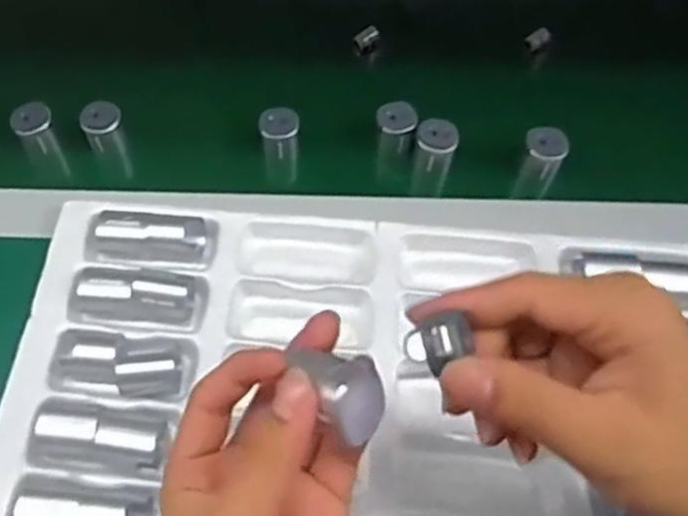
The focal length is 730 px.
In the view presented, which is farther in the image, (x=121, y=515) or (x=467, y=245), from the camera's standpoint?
(x=467, y=245)

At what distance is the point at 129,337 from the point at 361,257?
16.4cm

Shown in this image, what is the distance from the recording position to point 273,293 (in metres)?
0.50

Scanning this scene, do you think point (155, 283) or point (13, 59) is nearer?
point (155, 283)

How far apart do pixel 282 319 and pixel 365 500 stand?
12.0cm

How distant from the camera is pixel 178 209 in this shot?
50.6 cm

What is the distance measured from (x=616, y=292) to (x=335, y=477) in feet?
0.47

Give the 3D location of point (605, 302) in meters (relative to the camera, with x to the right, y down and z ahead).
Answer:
(0.094, 0.014, 0.282)

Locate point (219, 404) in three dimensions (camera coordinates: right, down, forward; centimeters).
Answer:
(-5.5, 6.1, 32.4)

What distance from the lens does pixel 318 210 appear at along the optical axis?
0.53 m

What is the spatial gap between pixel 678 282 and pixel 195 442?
1.080 ft

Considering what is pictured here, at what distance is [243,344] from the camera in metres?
0.47

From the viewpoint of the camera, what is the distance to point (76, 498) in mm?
420

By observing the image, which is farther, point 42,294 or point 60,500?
point 42,294

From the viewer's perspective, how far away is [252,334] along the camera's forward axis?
1.595 ft

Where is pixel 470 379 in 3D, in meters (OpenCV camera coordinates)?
(0.043, 0.041, 0.271)

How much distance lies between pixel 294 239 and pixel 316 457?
20.0 cm

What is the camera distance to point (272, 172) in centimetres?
57.5

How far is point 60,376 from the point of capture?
463 millimetres

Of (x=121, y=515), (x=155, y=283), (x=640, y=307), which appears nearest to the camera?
(x=640, y=307)

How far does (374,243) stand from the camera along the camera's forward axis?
50.7 centimetres

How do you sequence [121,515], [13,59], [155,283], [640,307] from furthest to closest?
[13,59]
[155,283]
[121,515]
[640,307]

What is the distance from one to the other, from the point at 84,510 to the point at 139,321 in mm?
115
